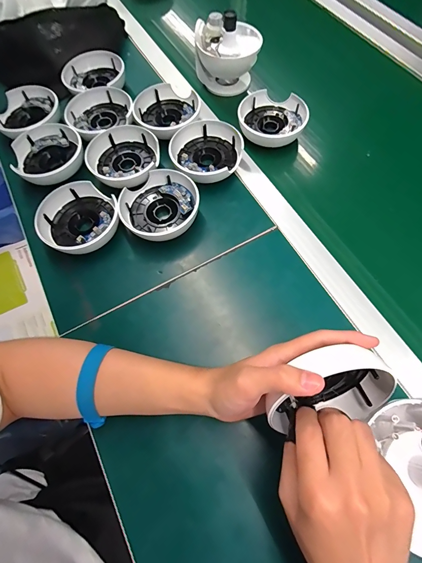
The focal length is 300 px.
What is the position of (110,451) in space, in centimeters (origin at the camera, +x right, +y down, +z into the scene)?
(-11.2, 18.8, 33.2)

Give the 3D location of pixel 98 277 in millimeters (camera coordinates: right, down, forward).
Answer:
(-161, -5, 430)

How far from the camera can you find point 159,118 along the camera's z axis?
54.4cm

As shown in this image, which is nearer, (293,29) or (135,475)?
(135,475)

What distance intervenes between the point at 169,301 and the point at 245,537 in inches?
10.74

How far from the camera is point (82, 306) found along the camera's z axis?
41.2 cm

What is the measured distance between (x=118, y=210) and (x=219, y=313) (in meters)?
0.206

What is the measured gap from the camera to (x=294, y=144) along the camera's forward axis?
1.771ft

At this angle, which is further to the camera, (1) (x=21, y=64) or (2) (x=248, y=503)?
(1) (x=21, y=64)

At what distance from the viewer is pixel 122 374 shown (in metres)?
0.310

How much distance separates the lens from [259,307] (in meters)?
0.409

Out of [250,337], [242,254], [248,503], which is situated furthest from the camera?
[242,254]

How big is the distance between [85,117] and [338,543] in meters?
0.663

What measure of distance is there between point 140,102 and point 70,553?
25.85 inches

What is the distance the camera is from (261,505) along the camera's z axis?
311mm

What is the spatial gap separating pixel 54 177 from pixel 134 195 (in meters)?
0.134

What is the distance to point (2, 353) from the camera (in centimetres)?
32.8

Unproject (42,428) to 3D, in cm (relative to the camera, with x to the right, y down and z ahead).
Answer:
(-39.9, 34.7, 70.7)

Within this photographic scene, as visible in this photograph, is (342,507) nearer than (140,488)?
Yes

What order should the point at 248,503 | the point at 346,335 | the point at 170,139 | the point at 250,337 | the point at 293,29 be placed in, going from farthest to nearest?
the point at 293,29 → the point at 170,139 → the point at 250,337 → the point at 248,503 → the point at 346,335

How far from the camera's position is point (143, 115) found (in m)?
0.541

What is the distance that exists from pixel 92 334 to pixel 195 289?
0.494 feet

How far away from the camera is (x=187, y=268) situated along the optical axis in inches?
17.14
